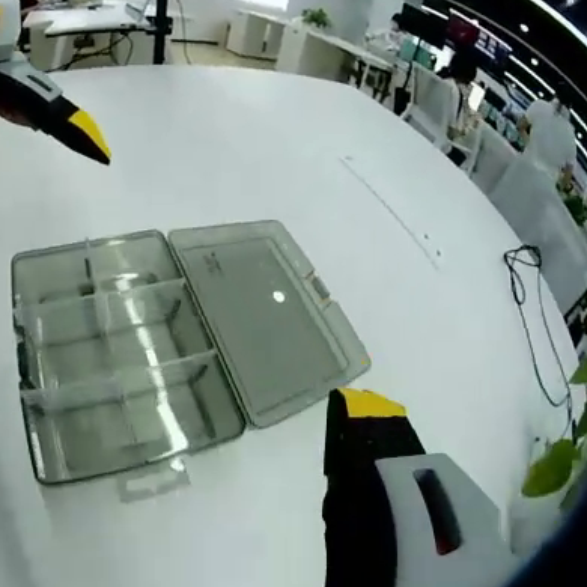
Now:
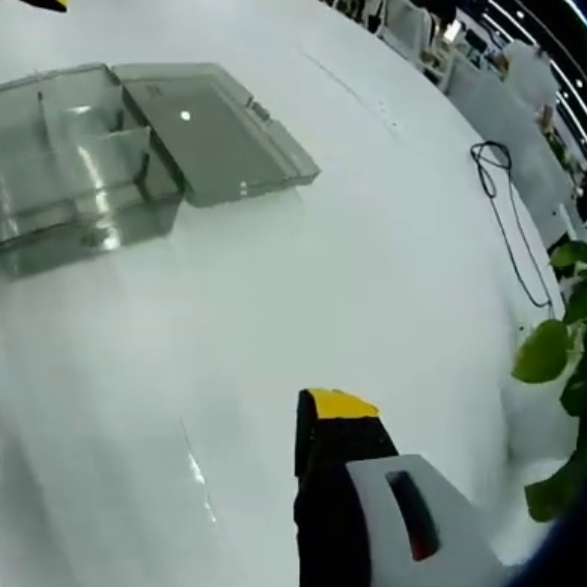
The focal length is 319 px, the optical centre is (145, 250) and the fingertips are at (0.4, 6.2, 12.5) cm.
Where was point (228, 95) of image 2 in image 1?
[287, 263]
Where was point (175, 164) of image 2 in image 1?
[237, 392]
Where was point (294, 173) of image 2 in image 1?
[348, 365]
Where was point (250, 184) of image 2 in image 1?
[308, 399]
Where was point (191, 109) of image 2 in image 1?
[251, 287]
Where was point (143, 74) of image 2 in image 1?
[200, 240]
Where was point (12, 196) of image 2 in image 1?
[63, 403]
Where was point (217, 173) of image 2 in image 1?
[277, 376]
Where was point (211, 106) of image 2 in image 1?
[270, 278]
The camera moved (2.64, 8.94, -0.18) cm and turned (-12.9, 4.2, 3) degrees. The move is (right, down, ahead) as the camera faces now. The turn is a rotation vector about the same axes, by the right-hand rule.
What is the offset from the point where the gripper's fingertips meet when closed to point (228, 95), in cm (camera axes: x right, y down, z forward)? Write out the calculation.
In image 1: (287, 263)
Lens distortion: too large to triangulate
Estimated depth ≈ 26.1 cm
Right of the camera ≈ 7.6 cm
Down from the camera ≈ -14.2 cm
From the fingertips = (right, down, depth) − fingertips = (7.6, -14.2, 26.1) − (0.4, 6.2, 12.5) = (7.2, -20.4, 13.6) cm
Between the fingers? no
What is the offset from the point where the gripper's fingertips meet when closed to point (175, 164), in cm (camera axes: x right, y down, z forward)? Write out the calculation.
In image 1: (237, 392)
Lens distortion: too large to triangulate
Estimated depth ≈ 17.9 cm
Right of the camera ≈ 1.7 cm
Down from the camera ≈ -5.0 cm
From the fingertips = (right, down, depth) − fingertips = (1.7, -5.0, 17.9) − (0.4, 6.2, 12.5) = (1.3, -11.2, 5.4) cm
Between the fingers? no
